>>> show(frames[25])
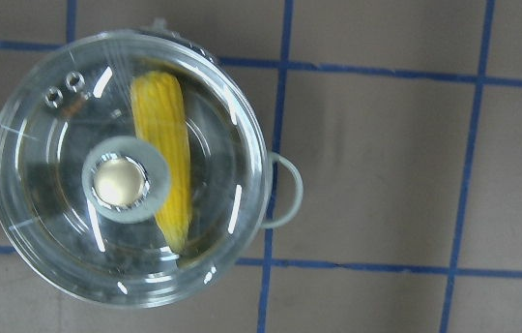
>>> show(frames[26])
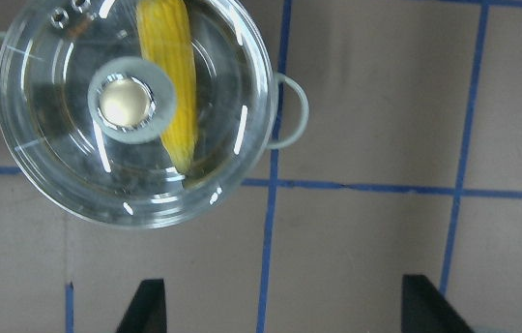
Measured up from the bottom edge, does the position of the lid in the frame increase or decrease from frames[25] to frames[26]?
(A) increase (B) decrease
A

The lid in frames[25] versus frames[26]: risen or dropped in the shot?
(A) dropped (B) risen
A

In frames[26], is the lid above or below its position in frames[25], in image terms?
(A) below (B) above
B

